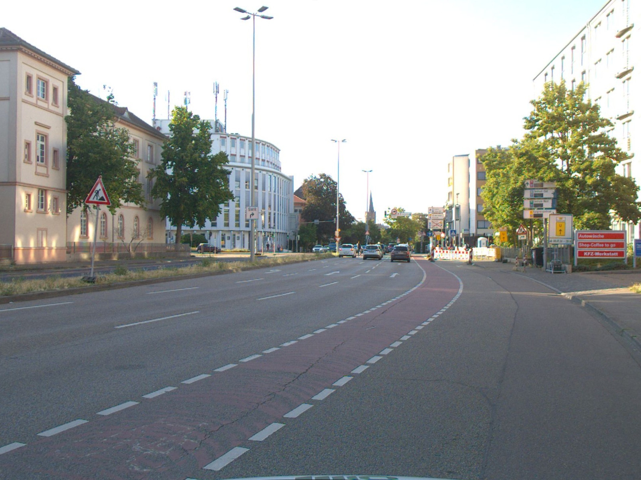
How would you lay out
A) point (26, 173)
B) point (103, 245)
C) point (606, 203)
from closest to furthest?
point (606, 203) → point (26, 173) → point (103, 245)

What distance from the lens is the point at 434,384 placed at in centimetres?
726

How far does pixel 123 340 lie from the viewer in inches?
386

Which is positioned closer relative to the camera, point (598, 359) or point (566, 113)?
point (598, 359)

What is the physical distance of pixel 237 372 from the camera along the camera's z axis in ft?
24.5

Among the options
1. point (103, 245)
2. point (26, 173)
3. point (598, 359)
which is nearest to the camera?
point (598, 359)

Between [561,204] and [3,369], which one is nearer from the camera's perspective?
[3,369]

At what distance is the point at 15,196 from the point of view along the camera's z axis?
3907cm

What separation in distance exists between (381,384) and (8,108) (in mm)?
38895

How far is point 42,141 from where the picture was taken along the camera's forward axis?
42285mm

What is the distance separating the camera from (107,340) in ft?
31.4

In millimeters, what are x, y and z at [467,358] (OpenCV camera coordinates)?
(1995, 1536, 8828)

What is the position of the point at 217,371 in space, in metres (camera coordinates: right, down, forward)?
(-1.20, 1.46, 7.53)

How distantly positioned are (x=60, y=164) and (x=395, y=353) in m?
40.3

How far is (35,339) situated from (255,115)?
29.9m

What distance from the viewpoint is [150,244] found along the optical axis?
69480 millimetres

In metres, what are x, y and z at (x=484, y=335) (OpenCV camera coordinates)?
(2.76, 1.54, 10.97)

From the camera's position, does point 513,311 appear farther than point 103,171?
No

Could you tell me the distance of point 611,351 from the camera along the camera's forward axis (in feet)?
32.1

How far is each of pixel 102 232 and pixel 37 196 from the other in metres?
18.1

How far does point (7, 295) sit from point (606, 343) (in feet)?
39.9

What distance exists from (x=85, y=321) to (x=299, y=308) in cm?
495

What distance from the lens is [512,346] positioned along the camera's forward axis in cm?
1007
